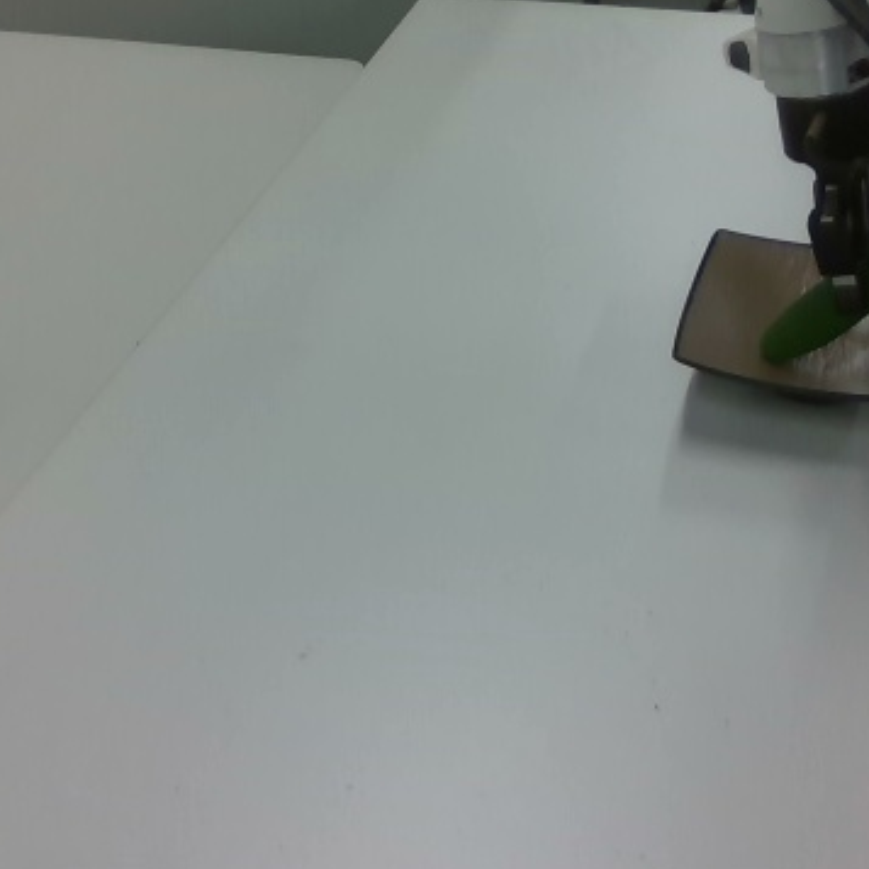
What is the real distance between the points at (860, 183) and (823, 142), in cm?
5.1
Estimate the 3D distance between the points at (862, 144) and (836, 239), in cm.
6.8
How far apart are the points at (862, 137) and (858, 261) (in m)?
0.093
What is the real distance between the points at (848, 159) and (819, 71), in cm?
7.2
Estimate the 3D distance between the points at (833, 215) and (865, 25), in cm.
17.0
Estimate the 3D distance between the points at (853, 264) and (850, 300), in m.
0.050
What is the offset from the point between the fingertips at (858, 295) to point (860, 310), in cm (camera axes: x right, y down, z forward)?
-0.8, 1.3, -2.8
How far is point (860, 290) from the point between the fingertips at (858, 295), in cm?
3.3
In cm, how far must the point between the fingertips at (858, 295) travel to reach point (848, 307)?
3.3
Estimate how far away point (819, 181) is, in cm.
106.8
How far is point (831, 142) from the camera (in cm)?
104.8
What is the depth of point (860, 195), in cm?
107.8
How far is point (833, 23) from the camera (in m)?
0.999
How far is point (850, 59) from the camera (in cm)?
101.1
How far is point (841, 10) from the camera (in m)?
0.996
